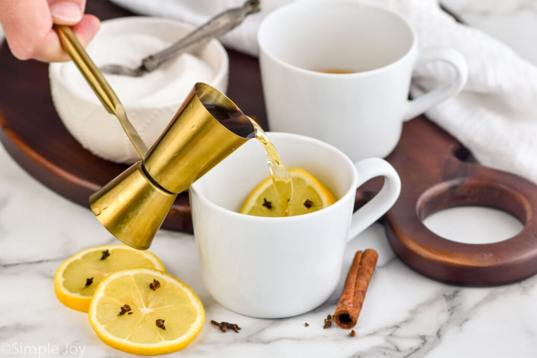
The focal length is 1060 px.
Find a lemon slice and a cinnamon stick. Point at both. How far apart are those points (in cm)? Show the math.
Lemon slice: pixel (145, 312), depth: about 57.8 cm
Cinnamon stick: pixel (355, 288), depth: about 60.6 cm
Gap in the image plane: about 11.7 cm
Depth gap = 60.6 - 57.8 = 2.8 cm
Total distance = sqrt(gap in the image plane^2 + depth gap^2) = sqrt(11.7^2 + 2.8^2) = 12.0 cm
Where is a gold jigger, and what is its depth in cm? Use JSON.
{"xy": [172, 165], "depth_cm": 54.8}
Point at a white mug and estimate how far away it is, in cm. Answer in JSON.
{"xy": [288, 241], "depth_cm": 55.9}
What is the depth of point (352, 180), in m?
0.586
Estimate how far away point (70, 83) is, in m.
0.672
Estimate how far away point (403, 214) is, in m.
0.643
